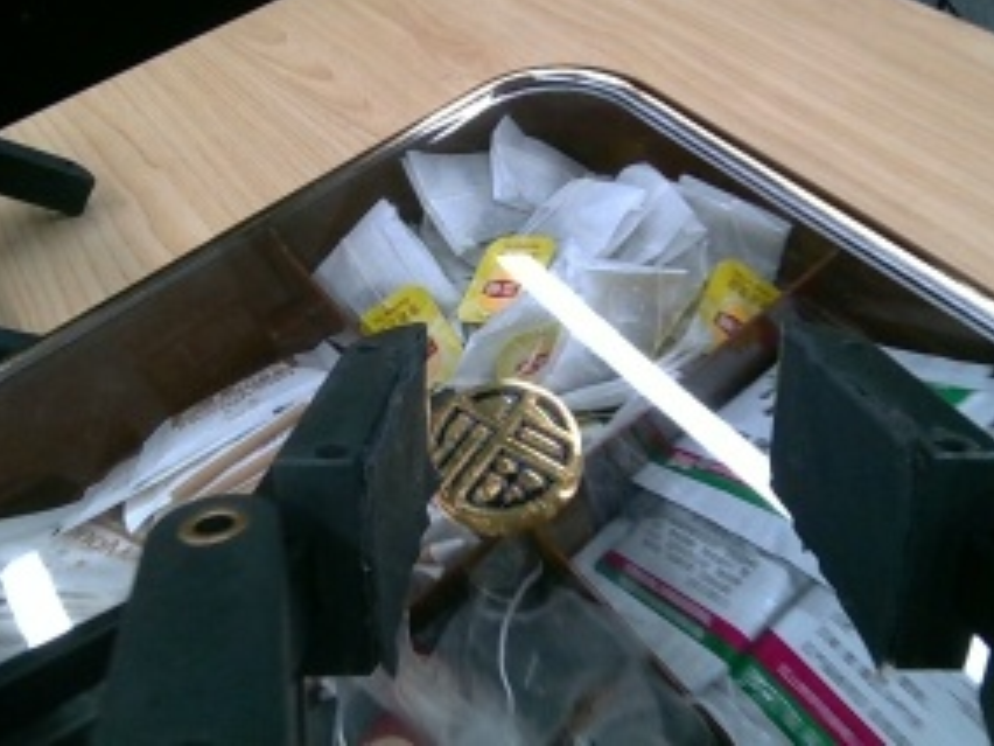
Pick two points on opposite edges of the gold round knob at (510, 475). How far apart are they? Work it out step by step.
Real size ≈ 3.2 cm
Endpoints: (496, 383), (519, 529)
Size in the image = √((519 − 496)² + (529 − 383)²) = 148 px
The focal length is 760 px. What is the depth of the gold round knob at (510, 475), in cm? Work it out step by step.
Distance from the camera = focal length × real size ÷ size in the image = 760 × 3.2 ÷ 148 = 16.4 cm
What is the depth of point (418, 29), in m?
0.401
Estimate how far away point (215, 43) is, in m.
0.409
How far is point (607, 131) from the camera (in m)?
0.268
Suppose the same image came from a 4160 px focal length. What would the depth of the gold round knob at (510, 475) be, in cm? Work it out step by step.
Distance from the camera = focal length × real size ÷ size in the image = 4160 × 3.2 ÷ 148 = 89.9 cm
